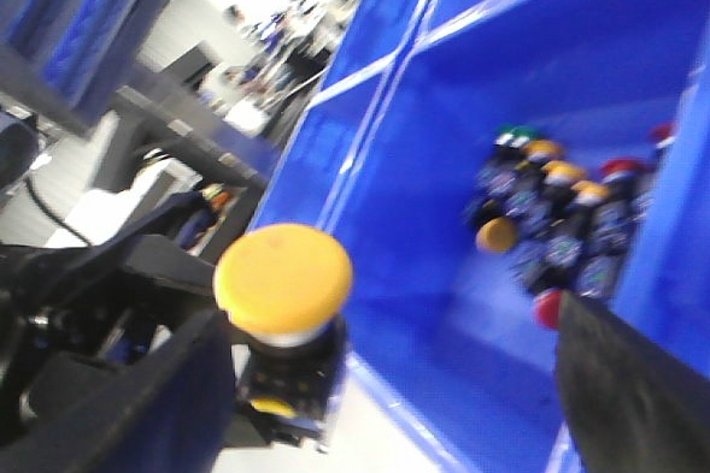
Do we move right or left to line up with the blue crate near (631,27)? Going by the photo, right.
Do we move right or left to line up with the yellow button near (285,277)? Going by the photo, left.
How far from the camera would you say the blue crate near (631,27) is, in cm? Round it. It's 43 centimetres away.
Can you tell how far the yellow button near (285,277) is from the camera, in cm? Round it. Estimated at 17 centimetres.
